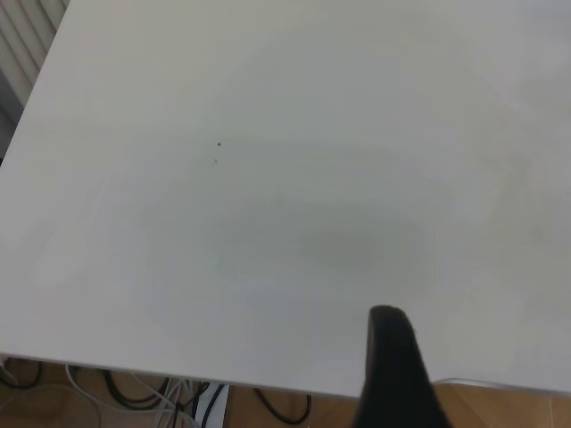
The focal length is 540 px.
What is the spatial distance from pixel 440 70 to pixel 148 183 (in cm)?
33.1

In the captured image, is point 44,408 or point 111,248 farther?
point 44,408

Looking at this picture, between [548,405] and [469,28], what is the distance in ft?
3.03

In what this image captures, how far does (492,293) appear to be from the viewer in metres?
0.48

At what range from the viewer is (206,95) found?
59.3cm

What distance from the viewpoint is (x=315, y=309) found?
484mm

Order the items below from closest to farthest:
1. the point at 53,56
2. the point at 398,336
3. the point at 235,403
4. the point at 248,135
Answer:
the point at 398,336 → the point at 248,135 → the point at 53,56 → the point at 235,403

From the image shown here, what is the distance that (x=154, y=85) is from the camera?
0.60 m

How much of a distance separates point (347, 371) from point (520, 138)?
0.29 meters

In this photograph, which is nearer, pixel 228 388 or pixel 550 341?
pixel 550 341

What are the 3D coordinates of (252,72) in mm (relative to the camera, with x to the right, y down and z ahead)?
(-42, -163, 604)

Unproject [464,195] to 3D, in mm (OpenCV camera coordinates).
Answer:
(166, -24, 527)

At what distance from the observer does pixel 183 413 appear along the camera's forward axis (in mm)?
1232

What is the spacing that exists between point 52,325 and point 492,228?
16.10 inches

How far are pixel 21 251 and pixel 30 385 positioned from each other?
0.91 meters

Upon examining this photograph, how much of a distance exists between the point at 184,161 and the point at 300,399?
815 millimetres

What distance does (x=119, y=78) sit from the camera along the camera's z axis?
0.61 meters

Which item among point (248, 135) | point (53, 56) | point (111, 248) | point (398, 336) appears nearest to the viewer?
point (398, 336)

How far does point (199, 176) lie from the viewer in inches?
21.65

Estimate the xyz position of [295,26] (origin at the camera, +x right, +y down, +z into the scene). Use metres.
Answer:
(0.005, -0.224, 0.631)

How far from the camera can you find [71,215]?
53.7 cm

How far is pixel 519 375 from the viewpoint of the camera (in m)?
0.45

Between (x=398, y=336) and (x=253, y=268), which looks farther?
(x=253, y=268)
